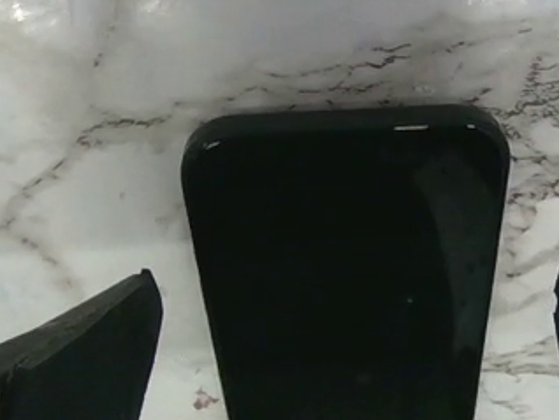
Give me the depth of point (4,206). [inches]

6.4 in

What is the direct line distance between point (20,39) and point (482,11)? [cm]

9.1 cm

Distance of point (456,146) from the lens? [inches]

5.7 in

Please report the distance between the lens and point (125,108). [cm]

14.9 cm

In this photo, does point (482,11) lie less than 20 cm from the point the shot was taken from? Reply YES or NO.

YES

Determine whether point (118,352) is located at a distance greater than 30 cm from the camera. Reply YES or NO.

NO

